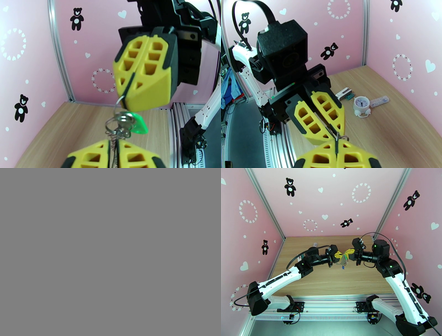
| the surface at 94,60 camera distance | 68.1 cm |
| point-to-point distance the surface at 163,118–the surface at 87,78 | 52.6 cm |
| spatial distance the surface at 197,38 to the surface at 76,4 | 70.3 cm |
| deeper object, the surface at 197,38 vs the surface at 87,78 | the surface at 87,78 |
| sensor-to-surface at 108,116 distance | 62.8 cm |
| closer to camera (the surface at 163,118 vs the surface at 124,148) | the surface at 124,148 |
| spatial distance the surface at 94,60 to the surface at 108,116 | 33.4 cm |
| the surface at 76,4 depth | 53.0 cm |
